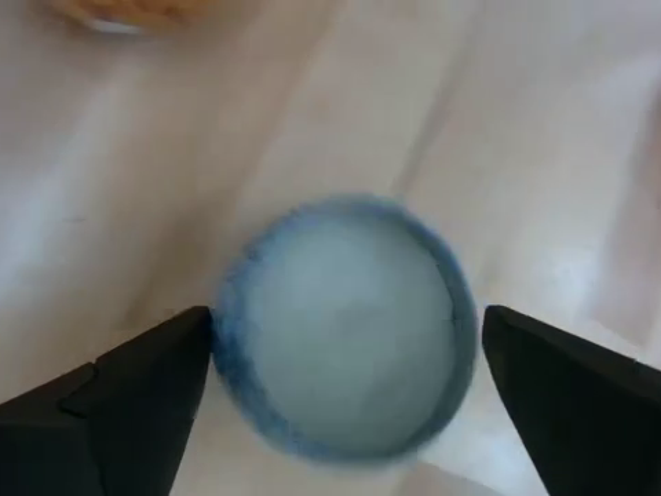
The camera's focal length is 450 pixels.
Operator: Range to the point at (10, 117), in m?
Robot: approx. 0.109 m
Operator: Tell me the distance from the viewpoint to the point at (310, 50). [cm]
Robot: approx. 14.1 cm
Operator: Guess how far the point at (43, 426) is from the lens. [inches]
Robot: approx. 1.9 in
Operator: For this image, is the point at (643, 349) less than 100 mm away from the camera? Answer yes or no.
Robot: no
